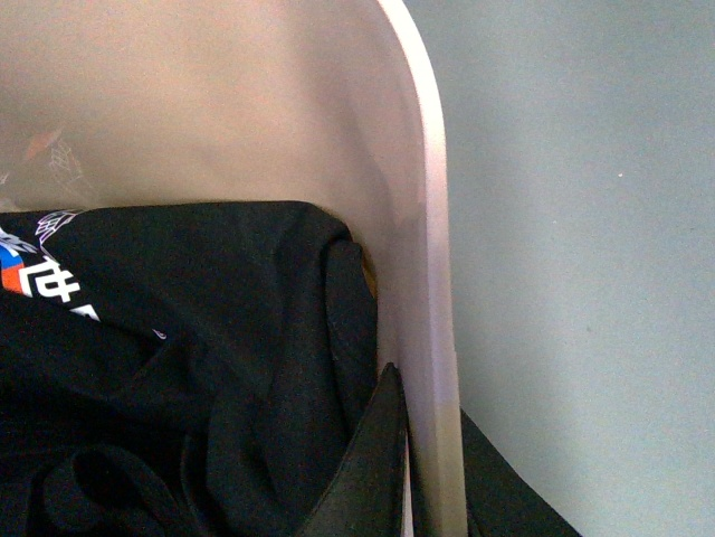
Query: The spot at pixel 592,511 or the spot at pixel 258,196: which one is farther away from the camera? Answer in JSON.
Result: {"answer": "spot at pixel 592,511"}
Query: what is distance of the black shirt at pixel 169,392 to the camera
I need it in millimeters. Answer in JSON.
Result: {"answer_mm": 211}
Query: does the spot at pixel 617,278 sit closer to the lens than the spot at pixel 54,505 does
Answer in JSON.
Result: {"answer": false}
